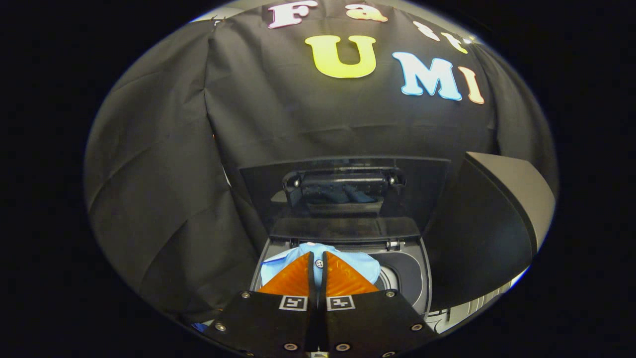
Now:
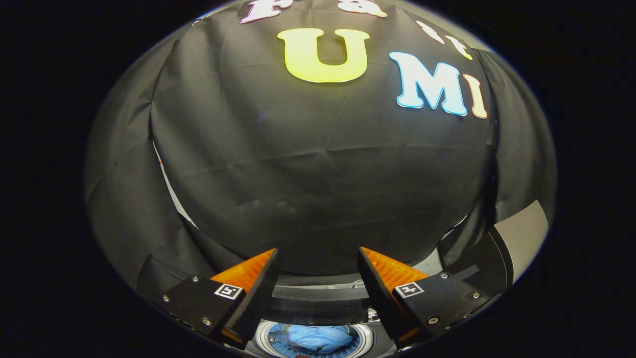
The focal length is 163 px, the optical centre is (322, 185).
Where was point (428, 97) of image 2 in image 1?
[426, 86]
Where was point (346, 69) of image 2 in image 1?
[360, 68]
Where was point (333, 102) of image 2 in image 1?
[353, 92]
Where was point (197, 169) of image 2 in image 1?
[248, 140]
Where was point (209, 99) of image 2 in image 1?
[259, 88]
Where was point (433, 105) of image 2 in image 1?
[431, 92]
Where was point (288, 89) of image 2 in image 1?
[319, 82]
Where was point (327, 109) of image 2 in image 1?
[349, 97]
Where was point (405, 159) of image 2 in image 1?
[412, 135]
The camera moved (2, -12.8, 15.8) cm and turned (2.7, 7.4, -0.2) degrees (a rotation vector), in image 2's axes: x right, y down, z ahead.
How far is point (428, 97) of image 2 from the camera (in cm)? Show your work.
In image 1: (426, 86)
Lens distortion: too large to triangulate
Depth by eye ≈ 44.0 cm
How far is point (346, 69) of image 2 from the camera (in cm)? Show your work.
In image 1: (360, 68)
Lens distortion: too large to triangulate
Depth by eye ≈ 40.7 cm
